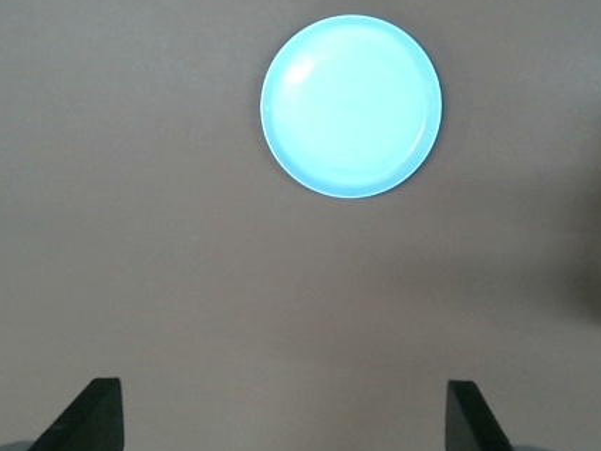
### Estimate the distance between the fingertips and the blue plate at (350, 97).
Something like 44.7 centimeters.

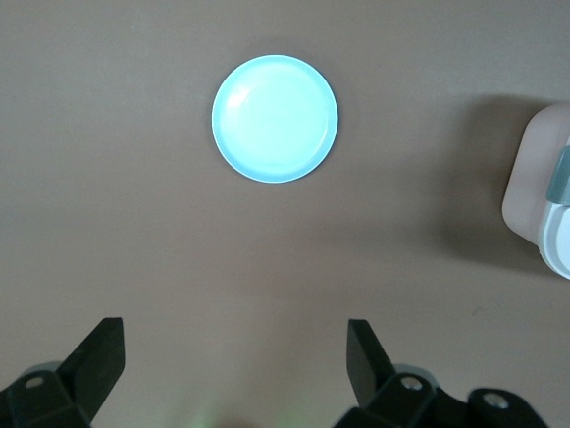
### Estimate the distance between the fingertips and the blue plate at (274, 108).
Something like 44.9 centimeters.

